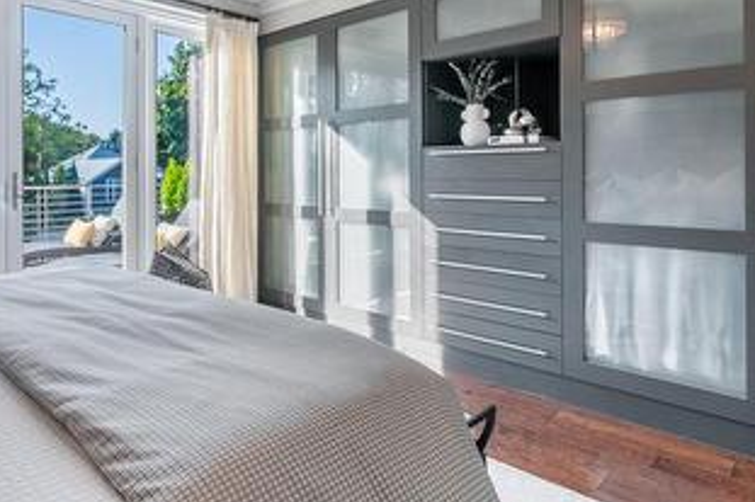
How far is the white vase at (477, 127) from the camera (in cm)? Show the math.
Edge pixels: (475, 102), (475, 146)
Actual size ≈ 25.4 cm
Size in pixels = 146 − 102 = 44 px
Focal length ≈ 550 px
Depth = focal length × actual size ÷ size in pixels = 550 × 25.4 ÷ 44 = 317.5 cm
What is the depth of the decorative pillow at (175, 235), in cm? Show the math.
Edge pixels: (155, 235), (191, 235)
Actual size ≈ 26.4 cm
Size in pixels = 191 − 155 = 36 px
Depth = focal length × actual size ÷ size in pixels = 550 × 26.4 ÷ 36 = 403.3 cm
